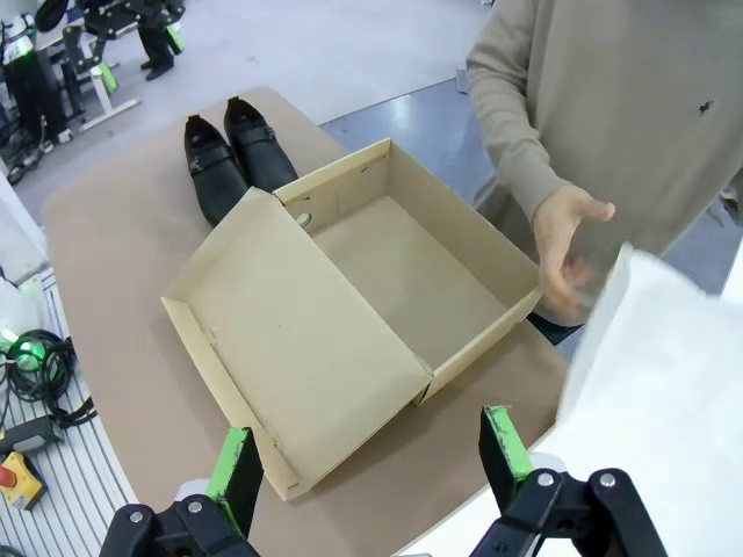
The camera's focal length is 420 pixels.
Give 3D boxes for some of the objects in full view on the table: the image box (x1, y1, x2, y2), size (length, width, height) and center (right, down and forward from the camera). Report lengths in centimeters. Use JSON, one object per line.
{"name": "open cardboard box", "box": [163, 139, 540, 499], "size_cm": [41.8, 35.0, 12.6], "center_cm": [-3.5, 2.0, 54.1]}

